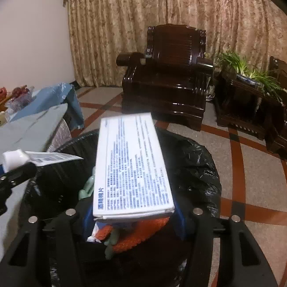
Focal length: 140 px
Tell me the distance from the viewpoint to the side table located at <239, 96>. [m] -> The camera is 1.014 meters from the side table located at <239, 96>.
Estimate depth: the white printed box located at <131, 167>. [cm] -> It's roughly 10.3 centimeters from the lens.
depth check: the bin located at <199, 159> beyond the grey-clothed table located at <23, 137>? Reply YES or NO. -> NO.
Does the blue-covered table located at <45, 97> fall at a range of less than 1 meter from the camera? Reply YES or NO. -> YES.
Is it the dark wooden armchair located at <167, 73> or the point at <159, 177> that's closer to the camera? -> Looks like the point at <159, 177>.
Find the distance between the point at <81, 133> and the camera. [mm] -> Roughly 1178 millimeters.
